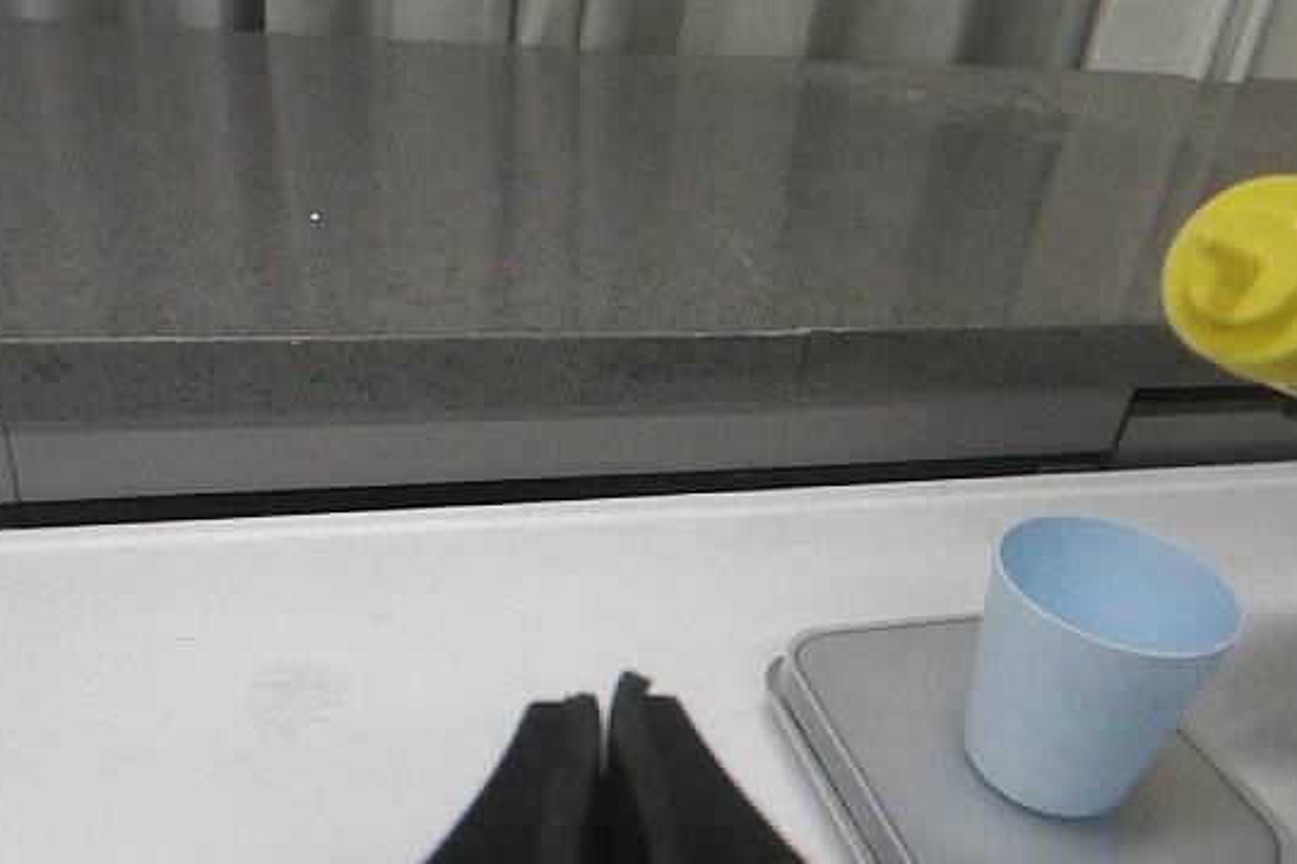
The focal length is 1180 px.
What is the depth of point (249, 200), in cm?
66.7
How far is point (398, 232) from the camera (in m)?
0.648
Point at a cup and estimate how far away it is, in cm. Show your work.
Position in the image: (1084, 598)
Endpoints: (992, 786), (1154, 533)
Size in pixels = √((1154 - 992)² + (786 - 533)²) = 300 px
Actual size ≈ 10.2 cm
Depth = focal length · actual size / size in pixels = 1180 · 10.2 / 300 = 40.1 cm
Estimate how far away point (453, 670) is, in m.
0.497
